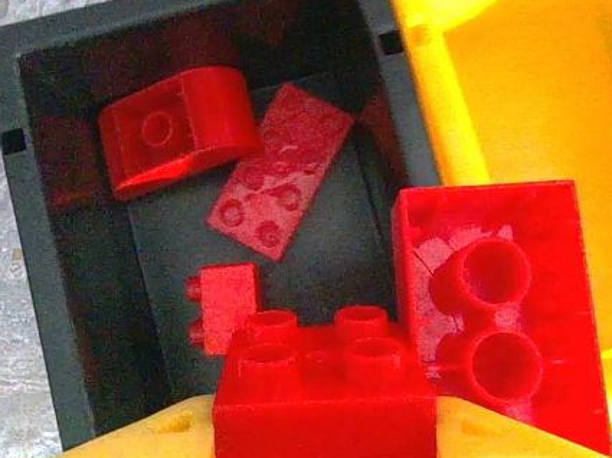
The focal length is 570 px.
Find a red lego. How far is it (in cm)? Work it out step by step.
Location: (324, 408)
Edge pixels: (215, 435), (435, 435)
Size in the image = 435 − 215 = 220 px
True size ≈ 3.0 cm
Distance from the camera = focal length × true size ÷ size in the image = 570 × 3.0 ÷ 220 = 7.8 cm
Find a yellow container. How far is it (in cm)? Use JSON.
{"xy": [586, 29], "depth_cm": 24.3}
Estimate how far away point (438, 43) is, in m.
0.17
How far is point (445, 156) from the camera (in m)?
0.16
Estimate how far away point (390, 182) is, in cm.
19.2
